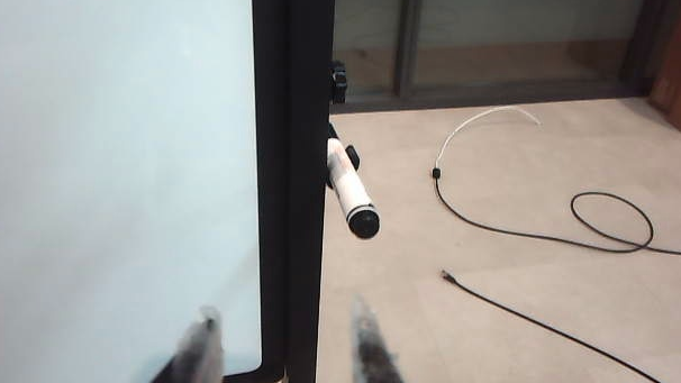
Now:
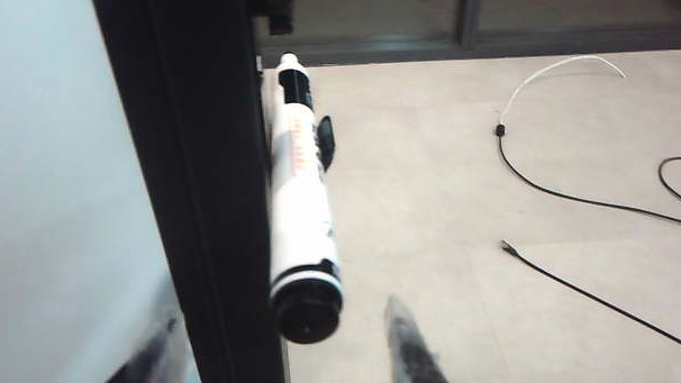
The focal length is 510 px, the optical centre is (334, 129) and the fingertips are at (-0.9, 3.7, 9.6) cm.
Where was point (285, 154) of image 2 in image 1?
[337, 163]
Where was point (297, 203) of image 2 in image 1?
[351, 184]
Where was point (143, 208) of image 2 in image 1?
[250, 205]
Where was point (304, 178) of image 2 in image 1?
[350, 173]
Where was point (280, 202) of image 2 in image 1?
[342, 183]
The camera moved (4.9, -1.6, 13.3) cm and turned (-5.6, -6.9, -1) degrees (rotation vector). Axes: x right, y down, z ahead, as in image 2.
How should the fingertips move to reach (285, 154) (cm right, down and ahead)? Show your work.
Match in image 1: (337, 163)
Lens distortion: small
Corrected for the turn = (337, 163) rotated by (5.6, 6.9, 1) degrees = (399, 114)
Parallax in x = 399 - 285 = 114 px
Pixels from centre = 399 - 334 = 65 px
Depth = (focal length * move right - pixels from centre * move ahead) / parallax = (510 * 4.9 - 65 * 13.3) / 114 = (2499 - 864.5) / 114 = 1634.5 / 114 = 14.3 cm
Right of the camera = (x - centre x) * depth / focal length = (285 - 334) * 14.3 / 510 = -1.4 cm
Down from the camera = (y - centre y) * depth / focal length = (154 - 129) * 14.3 / 510 = 0.7 cm
Offset = (right, down, depth) - fingertips = (-1.4, 0.7, 14.3) - (-0.9, 3.7, 9.6) = (-0.5, -3.0, 4.7) cm
Would the fingertips close on that exact spot? no
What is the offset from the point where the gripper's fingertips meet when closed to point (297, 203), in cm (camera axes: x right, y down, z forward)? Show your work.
Match in image 1: (351, 184)
Lens distortion: small
Corrected for the turn = (351, 184) rotated by (5.6, 6.9, 1) degrees = (412, 135)
Parallax in x = 412 - 297 = 115 px
Pixels from centre = 412 - 334 = 78 px
Depth = (focal length * move right - pixels from centre * move ahead) / parallax = (510 * 4.9 - 78 * 13.3) / 115 = (2499 - 1037.4) / 115 = 1461.6 / 115 = 12.7 cm
Right of the camera = (x - centre x) * depth / focal length = (297 - 334) * 12.7 / 510 = -0.9 cm
Down from the camera = (y - centre y) * depth / focal length = (203 - 129) * 12.7 / 510 = 1.8 cm
Offset = (right, down, depth) - fingertips = (-0.9, 1.8, 12.7) - (-0.9, 3.7, 9.6) = (0.0, -1.9, 3.1) cm
Would the fingertips close on that exact spot? no
